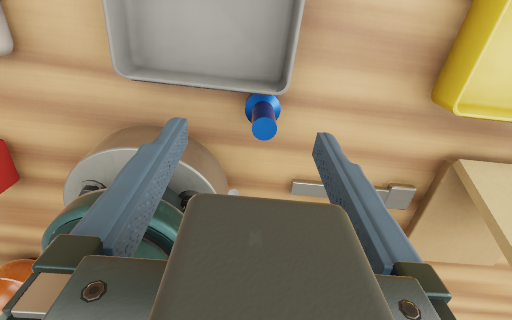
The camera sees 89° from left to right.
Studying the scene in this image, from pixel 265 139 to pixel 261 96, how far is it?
4.5cm

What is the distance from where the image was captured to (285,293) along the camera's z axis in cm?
3.4

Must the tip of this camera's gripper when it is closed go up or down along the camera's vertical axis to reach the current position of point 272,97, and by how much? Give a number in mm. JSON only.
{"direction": "up", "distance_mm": 39}

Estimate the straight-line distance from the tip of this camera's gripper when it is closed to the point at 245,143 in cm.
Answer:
9.2

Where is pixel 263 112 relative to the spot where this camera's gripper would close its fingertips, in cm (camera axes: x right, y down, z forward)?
(0.8, -2.1, 3.1)

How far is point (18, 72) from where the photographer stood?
224mm

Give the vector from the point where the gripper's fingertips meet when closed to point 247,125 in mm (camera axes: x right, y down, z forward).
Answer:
(-6, -18, 82)

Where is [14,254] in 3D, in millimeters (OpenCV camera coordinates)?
(-313, 122, 339)

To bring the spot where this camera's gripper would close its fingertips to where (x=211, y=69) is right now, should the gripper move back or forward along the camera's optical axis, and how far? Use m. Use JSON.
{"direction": "forward", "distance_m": 0.051}

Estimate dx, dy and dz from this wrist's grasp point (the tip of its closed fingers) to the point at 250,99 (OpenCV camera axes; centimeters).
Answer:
(-0.2, -3.7, 5.8)

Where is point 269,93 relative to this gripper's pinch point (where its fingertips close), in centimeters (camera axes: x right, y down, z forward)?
(1.3, -3.6, 3.1)

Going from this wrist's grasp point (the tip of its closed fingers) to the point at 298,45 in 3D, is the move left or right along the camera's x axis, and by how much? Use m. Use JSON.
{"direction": "right", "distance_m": 0.037}

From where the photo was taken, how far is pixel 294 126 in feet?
0.822

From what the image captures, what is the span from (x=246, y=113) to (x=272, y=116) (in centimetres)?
4.1

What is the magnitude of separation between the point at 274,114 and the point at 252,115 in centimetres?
1.8

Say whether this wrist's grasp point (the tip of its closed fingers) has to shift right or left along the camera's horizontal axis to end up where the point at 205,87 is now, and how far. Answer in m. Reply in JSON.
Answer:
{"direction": "left", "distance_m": 0.035}

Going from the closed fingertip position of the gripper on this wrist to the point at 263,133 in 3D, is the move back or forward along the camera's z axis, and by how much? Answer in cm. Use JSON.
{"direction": "forward", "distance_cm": 2.9}

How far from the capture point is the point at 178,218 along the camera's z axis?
0.196m

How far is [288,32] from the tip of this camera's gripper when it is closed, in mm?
95

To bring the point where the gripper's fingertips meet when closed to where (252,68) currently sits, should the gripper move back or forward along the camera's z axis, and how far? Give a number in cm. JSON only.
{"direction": "forward", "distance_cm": 5.1}
